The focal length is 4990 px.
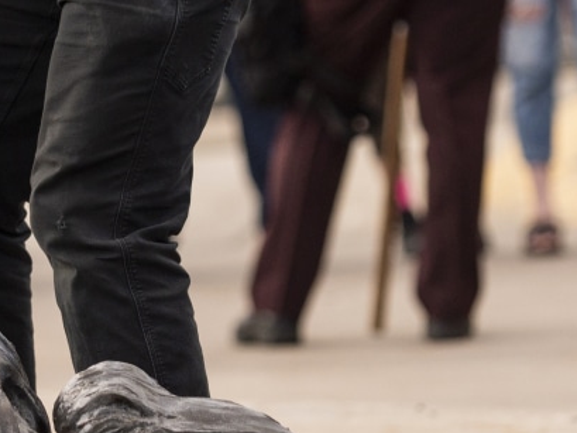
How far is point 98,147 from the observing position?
664 cm

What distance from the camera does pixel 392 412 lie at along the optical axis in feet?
36.0

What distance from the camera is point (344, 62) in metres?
15.0

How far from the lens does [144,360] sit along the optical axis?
6.72 metres

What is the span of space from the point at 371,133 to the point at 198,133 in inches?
335

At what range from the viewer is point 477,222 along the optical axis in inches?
596

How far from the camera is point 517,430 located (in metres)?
10.2

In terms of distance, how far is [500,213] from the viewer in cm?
2420

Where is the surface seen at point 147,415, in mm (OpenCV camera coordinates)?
(-167, 235, 5898)

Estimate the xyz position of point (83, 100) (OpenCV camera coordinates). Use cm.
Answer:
(-27, -15, 664)

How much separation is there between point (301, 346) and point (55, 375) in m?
1.60

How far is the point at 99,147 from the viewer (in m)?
6.64

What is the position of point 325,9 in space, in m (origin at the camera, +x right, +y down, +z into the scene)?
(0.11, -0.62, 15.00)

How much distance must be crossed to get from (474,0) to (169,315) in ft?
26.4

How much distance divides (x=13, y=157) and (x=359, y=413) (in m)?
3.83

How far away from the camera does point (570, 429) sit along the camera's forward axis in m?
10.2

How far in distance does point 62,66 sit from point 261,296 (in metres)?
8.77
